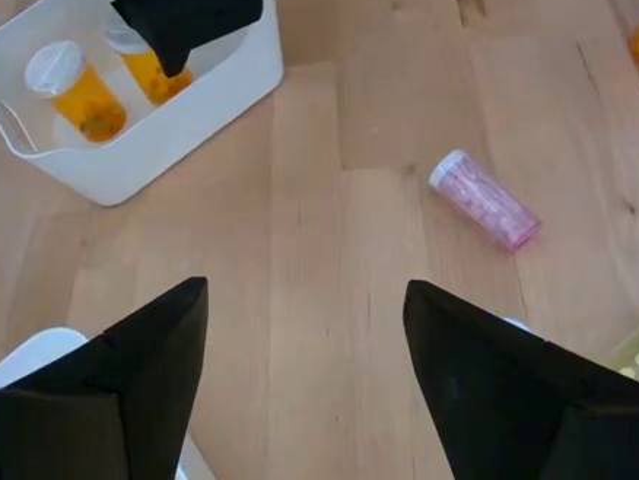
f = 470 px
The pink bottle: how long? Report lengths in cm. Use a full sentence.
At its longest, the pink bottle measures roughly 6.3 cm.
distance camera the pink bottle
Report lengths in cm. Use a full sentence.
From where the picture was taken, the pink bottle is about 26.4 cm away.
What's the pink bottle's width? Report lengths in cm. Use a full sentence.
Measured across, the pink bottle comes to 2.5 cm.
